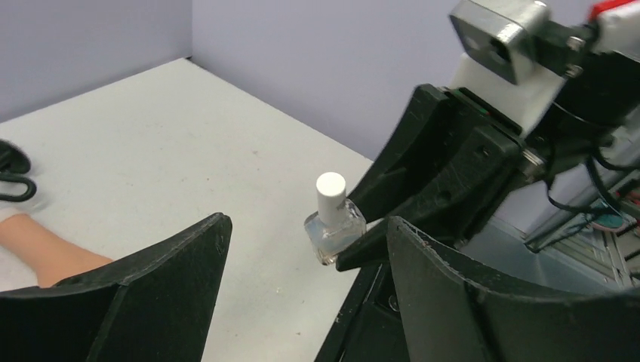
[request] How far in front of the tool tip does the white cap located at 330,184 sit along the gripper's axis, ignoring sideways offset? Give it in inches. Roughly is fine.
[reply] 1 in
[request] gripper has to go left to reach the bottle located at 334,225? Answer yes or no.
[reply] no
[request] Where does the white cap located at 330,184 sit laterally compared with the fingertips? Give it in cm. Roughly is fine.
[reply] right: 1 cm
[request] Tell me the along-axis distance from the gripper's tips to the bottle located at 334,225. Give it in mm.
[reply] 21 mm
